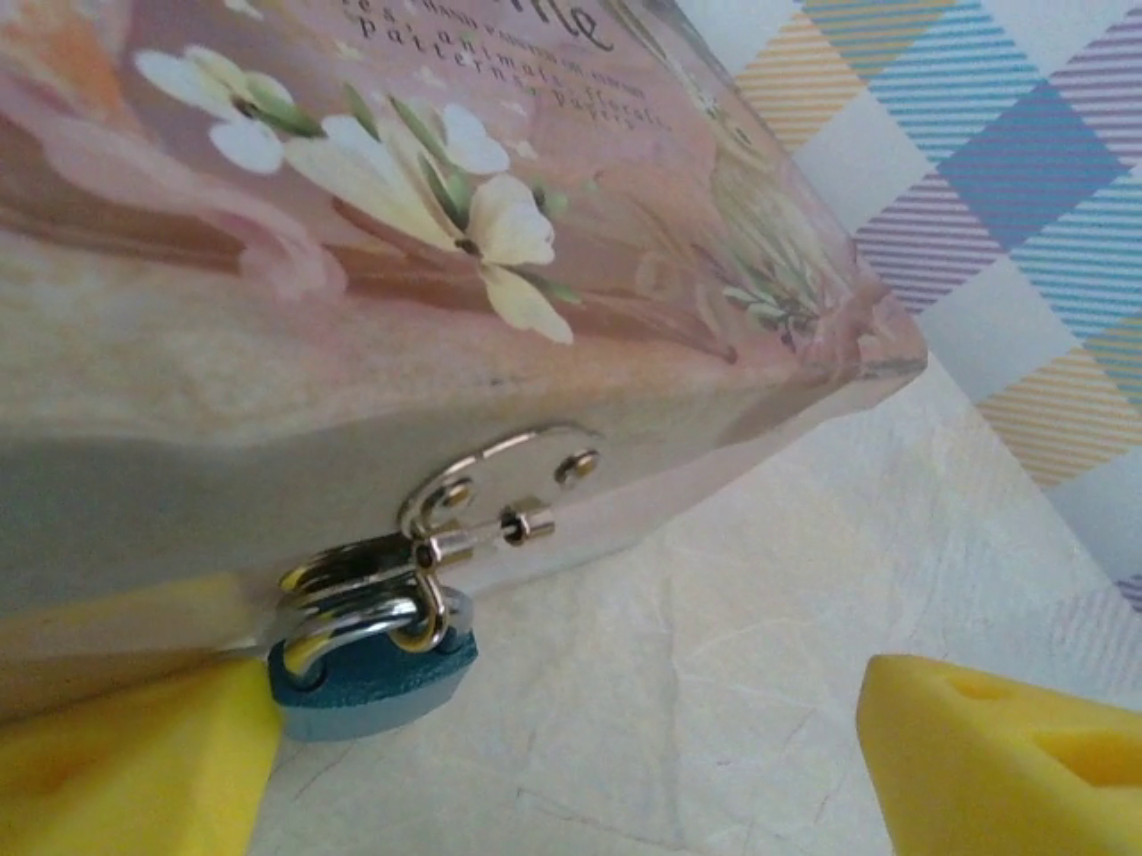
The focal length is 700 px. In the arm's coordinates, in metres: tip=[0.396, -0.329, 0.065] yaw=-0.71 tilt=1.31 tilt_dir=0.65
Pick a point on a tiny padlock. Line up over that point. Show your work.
Tiny padlock: at (366, 687)
Going straight down, the gripper lands at: (408, 784)
Gap right in the image ≈ -0.023 m
Gap up in the image ≈ -0.001 m
Image right, in the arm's axes = (cos(yaw), sin(yaw)) = (cos(-0.71), sin(-0.71)) = (0.758, -0.652)
Image up, in the arm's axes = (-sin(yaw), cos(yaw)) = (0.652, 0.758)
Move = gap right × image right + gap up × image up = -0.023 × (0.758, -0.652) + (-0.001) × (0.652, 0.758) = (-0.018, 0.014) m
New position = tip + move = (0.396, -0.329) + (-0.018, 0.014) = (0.378, -0.315) m
Distance to move = √((-0.018)² + 0.014²) = 0.023 m
Already lined up (within 0.02 m)? 0.023 ≥ 0.02, so no
